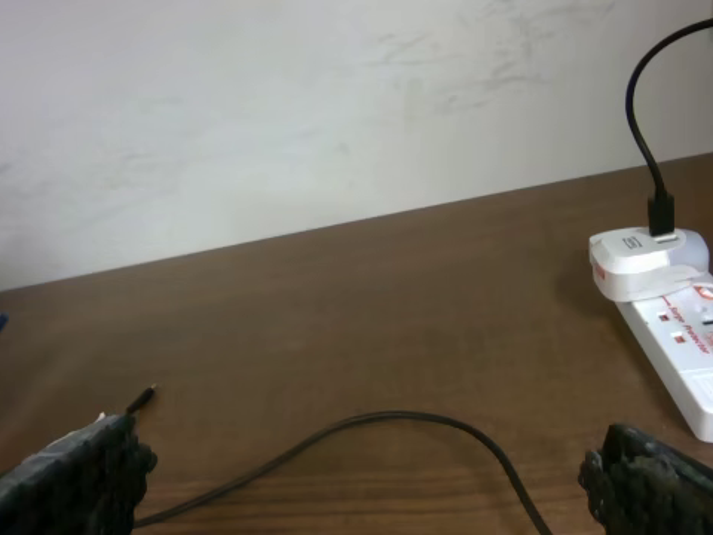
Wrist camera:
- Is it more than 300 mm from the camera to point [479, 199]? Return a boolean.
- True
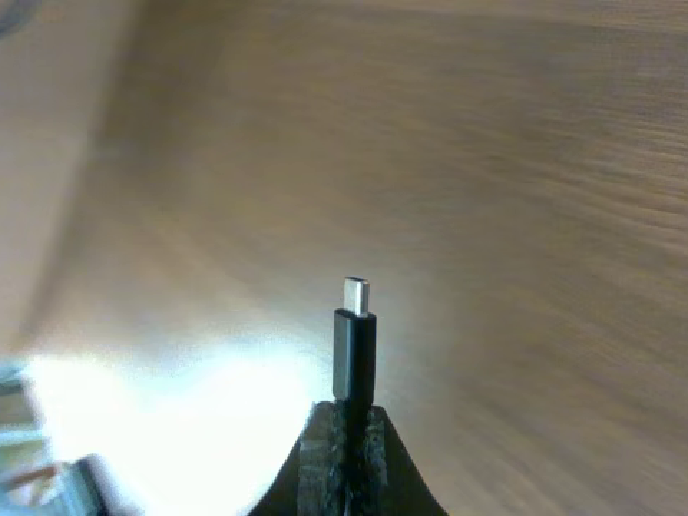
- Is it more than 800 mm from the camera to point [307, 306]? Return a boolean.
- False
